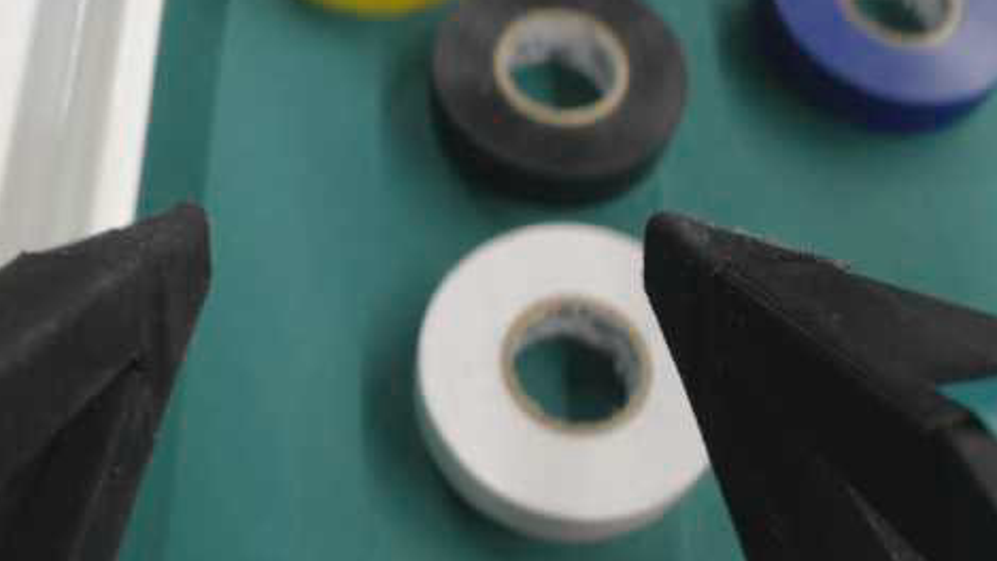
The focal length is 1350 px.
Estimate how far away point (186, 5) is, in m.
0.393
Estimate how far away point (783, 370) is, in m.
0.132
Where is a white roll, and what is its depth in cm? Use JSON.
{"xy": [560, 479], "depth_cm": 31.1}
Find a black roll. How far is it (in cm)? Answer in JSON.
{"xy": [583, 154], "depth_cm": 35.8}
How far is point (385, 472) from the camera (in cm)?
32.6
